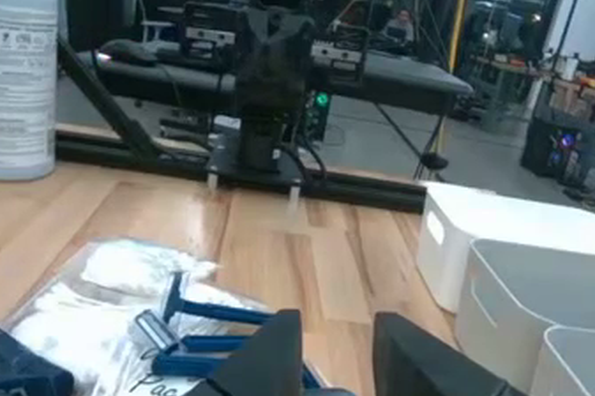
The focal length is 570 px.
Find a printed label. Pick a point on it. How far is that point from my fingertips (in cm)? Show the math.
Where the fingertips would meet: pixel (349, 322), depth: about 10.9 cm
Printed label: pixel (4, 73), depth: about 55.7 cm
Forward = object depth - fingertip depth = 55.7 - 10.9 = 44.8 cm
Right of the fingertips: about -29.5 cm
Down from the fingertips: about -16.8 cm
Distance = sqrt(forward^2 + right^2 + down^2) = sqrt(44.8^2 + (-29.5)^2 + (-16.8)^2) = 56.2 cm
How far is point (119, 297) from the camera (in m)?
0.377
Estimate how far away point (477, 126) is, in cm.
516.1
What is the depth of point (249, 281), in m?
0.489
